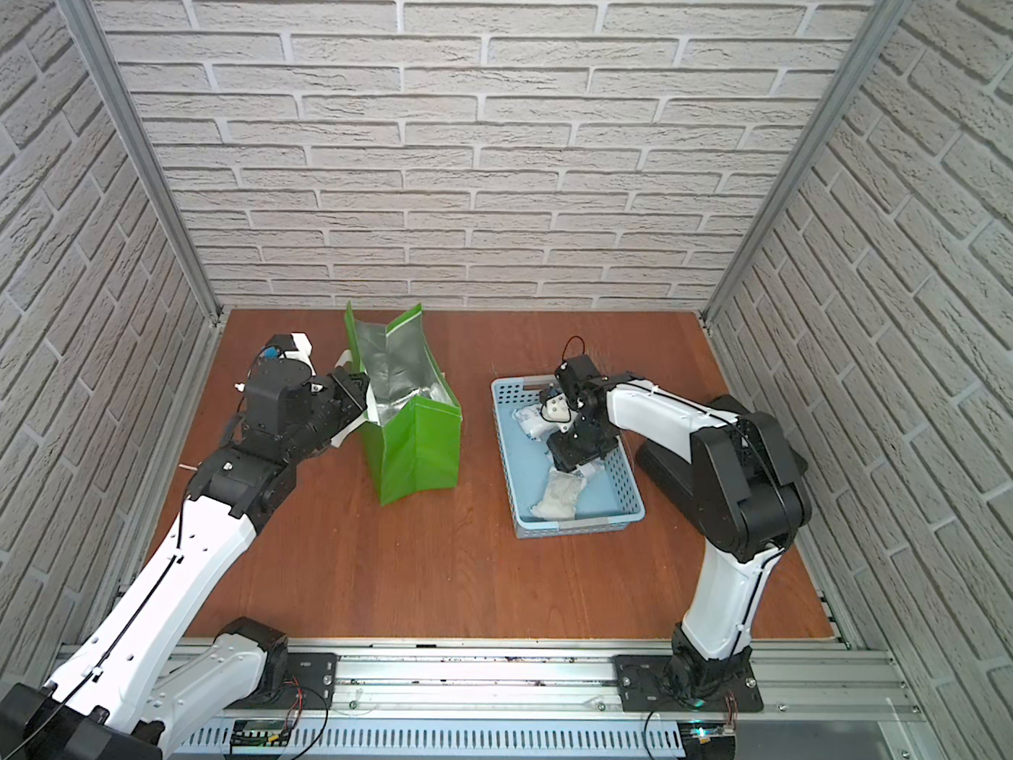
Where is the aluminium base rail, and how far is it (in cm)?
(438, 702), 75.7 cm
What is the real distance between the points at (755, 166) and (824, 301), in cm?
28.4
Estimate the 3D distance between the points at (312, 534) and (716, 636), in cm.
61.2
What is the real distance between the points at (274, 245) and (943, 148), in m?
1.11
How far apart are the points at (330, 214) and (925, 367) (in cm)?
100.1
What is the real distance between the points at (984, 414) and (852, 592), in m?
0.38
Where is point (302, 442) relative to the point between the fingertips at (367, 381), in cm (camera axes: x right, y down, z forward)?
-5.3, 6.3, -15.6
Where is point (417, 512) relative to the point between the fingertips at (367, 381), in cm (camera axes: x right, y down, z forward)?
6.6, 24.0, 18.6
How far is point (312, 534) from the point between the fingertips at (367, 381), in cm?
32.9
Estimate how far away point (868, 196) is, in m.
0.82
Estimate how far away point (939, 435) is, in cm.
69.9
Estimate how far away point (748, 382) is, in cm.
113.1
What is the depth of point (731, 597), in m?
0.58
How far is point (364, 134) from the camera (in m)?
0.94
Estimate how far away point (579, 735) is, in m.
0.72
